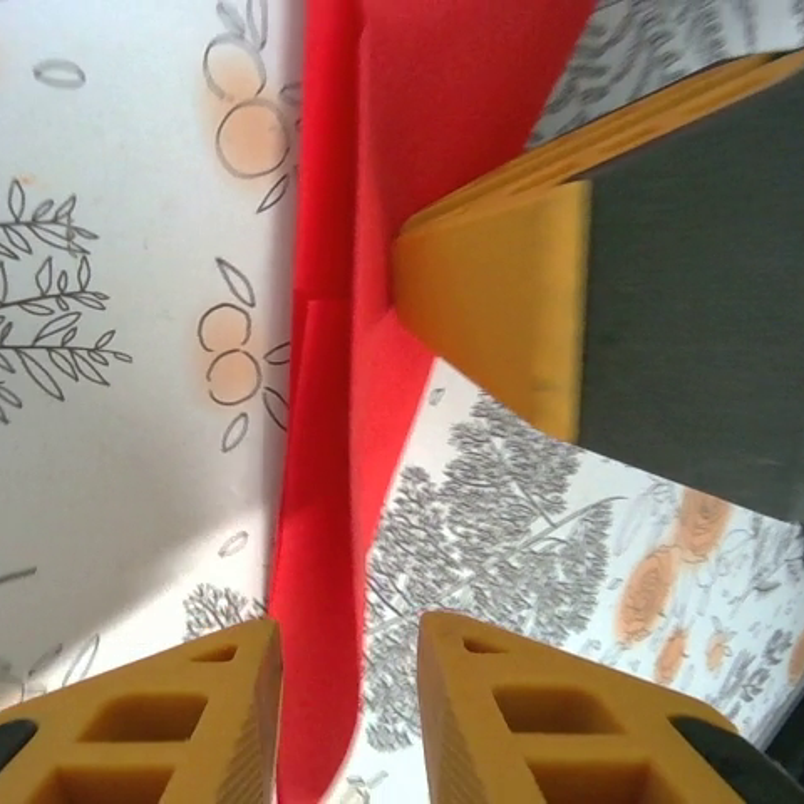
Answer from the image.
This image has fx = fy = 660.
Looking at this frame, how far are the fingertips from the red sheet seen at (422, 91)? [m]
About 0.091 m straight-line.

